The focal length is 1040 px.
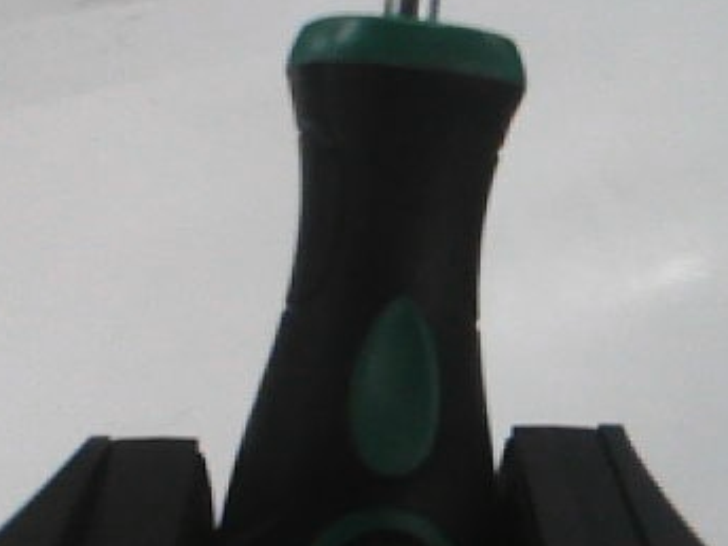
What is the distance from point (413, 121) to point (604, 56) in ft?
2.237

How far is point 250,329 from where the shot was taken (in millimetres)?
578

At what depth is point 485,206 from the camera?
0.106 metres

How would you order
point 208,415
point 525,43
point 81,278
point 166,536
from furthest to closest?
point 525,43 > point 81,278 > point 208,415 > point 166,536

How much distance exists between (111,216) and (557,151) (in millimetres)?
288

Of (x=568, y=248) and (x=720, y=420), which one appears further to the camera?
(x=568, y=248)

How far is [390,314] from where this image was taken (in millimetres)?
100

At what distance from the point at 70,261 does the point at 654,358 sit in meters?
0.335

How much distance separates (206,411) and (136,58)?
0.954ft

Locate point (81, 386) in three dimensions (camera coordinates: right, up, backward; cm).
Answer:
(-14.8, -5.9, -54.8)

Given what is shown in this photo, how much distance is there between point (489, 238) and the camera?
2.050 ft

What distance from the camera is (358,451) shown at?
3.87 inches

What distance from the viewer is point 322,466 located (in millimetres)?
98

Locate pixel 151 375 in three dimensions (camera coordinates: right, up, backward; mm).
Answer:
(-113, -55, -556)

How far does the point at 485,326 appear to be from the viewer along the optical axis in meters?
0.583

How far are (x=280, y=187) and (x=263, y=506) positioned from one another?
0.556 m

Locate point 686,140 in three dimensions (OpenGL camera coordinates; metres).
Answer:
(0.214, 0.088, -0.693)

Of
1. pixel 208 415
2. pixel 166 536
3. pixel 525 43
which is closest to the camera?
pixel 166 536

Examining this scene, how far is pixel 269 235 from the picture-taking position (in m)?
0.622

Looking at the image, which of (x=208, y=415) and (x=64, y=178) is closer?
(x=208, y=415)

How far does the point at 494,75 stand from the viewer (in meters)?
0.102

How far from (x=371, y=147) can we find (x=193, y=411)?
1.509 ft

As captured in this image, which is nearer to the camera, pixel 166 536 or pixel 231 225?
pixel 166 536
